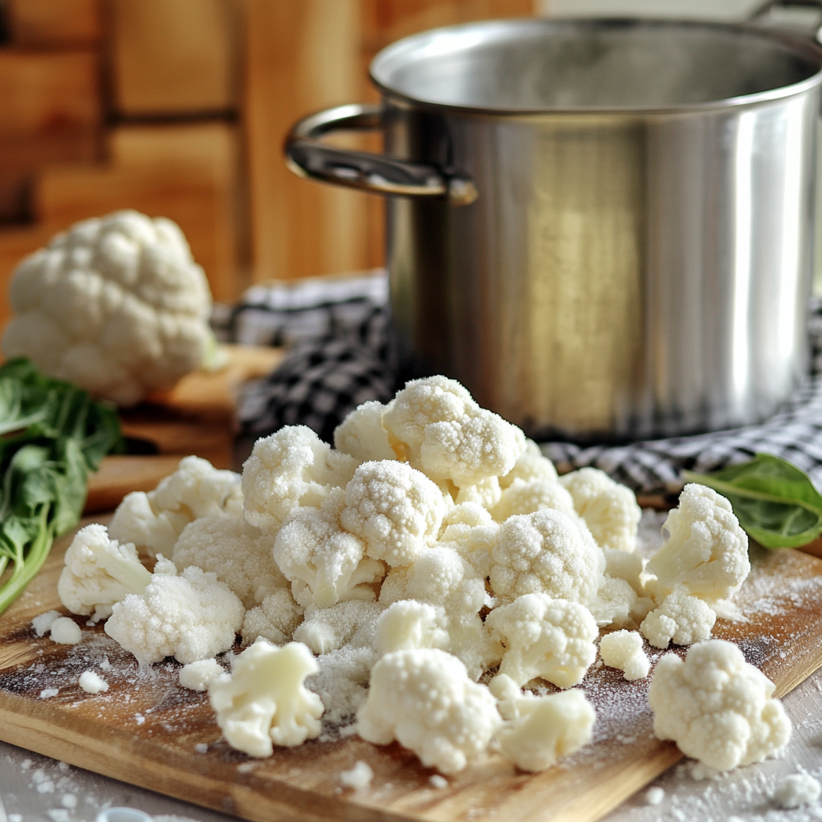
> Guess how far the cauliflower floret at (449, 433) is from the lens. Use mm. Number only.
690
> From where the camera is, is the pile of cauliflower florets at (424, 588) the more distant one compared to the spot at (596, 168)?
No.
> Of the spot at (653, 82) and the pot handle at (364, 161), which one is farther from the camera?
spot at (653, 82)
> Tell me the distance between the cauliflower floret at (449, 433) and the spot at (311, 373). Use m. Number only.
0.284
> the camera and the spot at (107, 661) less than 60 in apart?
Yes.
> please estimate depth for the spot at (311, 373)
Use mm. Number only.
962
